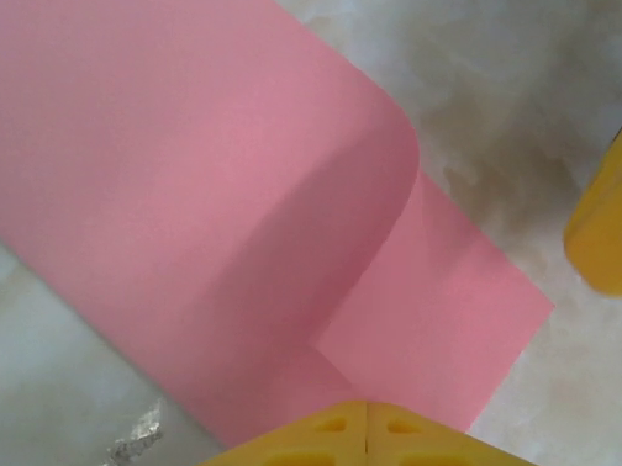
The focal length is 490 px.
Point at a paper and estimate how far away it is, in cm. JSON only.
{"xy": [196, 171], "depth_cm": 13.0}
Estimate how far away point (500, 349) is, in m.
0.14
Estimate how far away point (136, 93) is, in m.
0.13
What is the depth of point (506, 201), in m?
0.15
